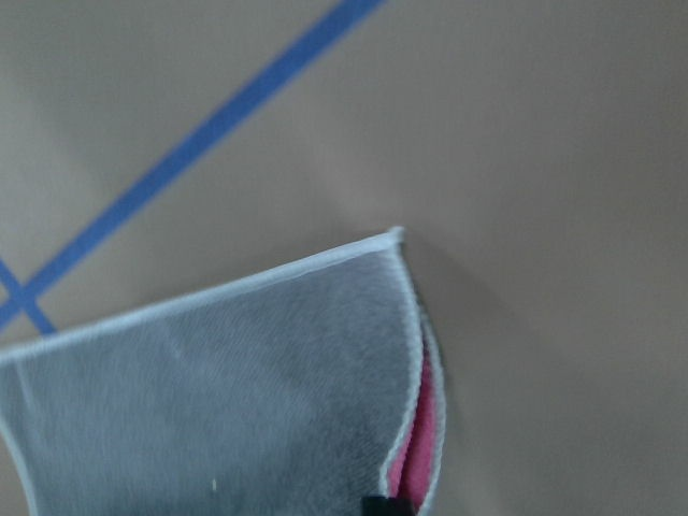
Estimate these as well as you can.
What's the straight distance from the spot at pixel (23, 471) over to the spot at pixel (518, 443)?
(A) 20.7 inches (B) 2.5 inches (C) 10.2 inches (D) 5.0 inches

C

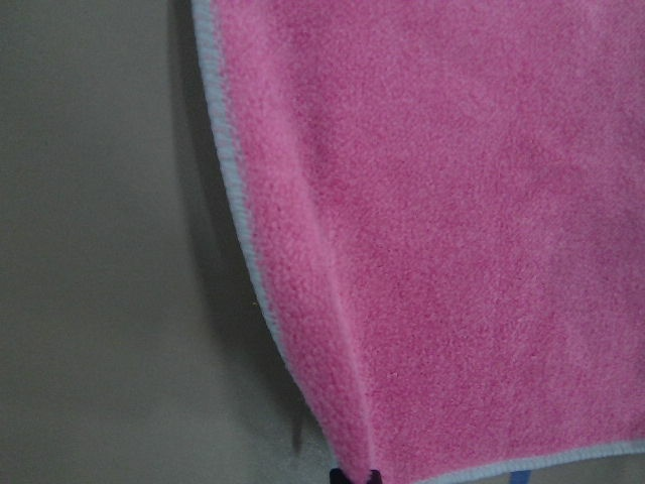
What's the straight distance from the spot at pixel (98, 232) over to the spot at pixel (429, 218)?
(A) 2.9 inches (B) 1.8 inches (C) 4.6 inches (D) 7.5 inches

C

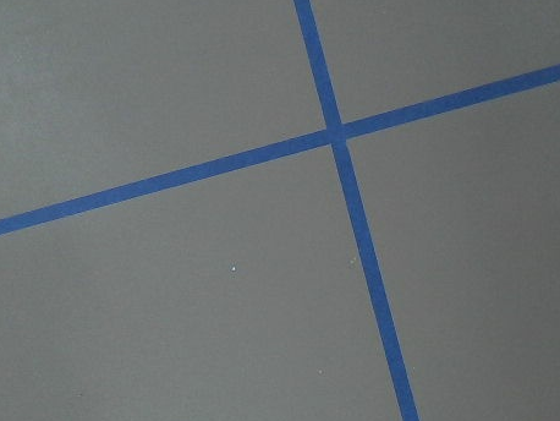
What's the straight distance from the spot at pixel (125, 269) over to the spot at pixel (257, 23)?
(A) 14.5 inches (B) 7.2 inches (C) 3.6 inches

B

